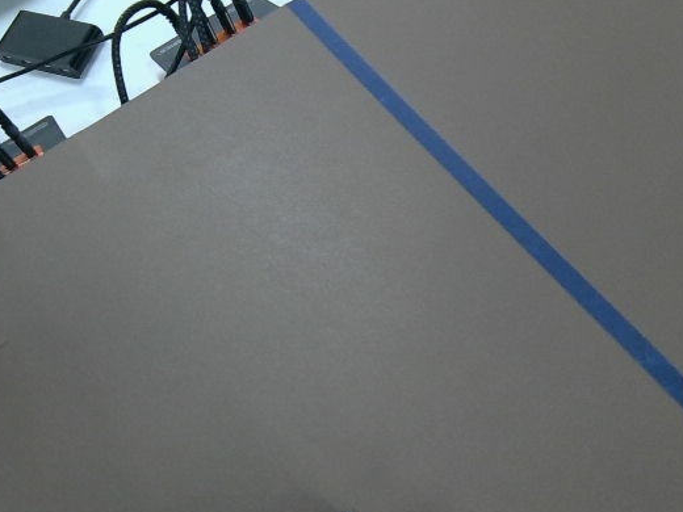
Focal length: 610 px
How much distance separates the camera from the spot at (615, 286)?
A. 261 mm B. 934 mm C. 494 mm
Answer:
A
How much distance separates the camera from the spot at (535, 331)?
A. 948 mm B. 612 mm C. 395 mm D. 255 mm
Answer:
D
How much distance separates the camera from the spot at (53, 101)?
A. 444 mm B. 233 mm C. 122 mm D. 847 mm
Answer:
A
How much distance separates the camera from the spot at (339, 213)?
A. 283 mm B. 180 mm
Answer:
A
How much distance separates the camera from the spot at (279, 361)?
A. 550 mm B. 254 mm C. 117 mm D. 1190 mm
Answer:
B
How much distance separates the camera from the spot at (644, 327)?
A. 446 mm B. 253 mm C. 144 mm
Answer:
B
